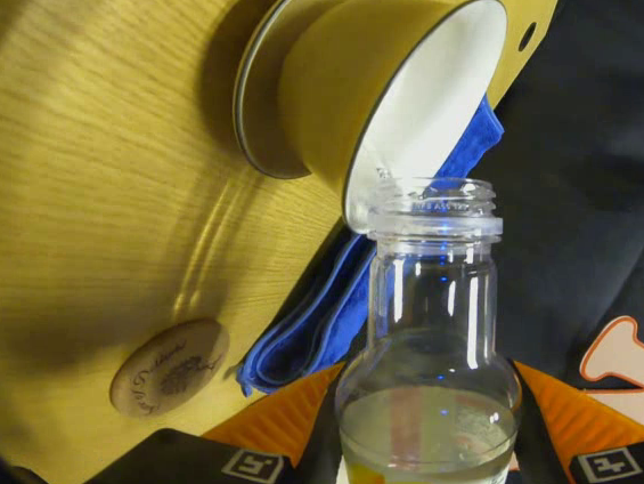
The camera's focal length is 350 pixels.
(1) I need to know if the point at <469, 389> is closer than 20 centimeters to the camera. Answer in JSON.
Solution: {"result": true}
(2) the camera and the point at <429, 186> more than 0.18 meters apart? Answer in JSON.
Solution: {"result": false}
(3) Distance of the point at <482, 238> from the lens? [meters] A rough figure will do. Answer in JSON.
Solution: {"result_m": 0.09}
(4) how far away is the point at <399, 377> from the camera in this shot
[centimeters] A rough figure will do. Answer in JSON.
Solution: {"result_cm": 10}
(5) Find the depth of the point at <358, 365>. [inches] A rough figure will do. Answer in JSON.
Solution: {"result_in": 4}
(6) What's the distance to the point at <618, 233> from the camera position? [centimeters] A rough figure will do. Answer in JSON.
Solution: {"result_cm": 40}
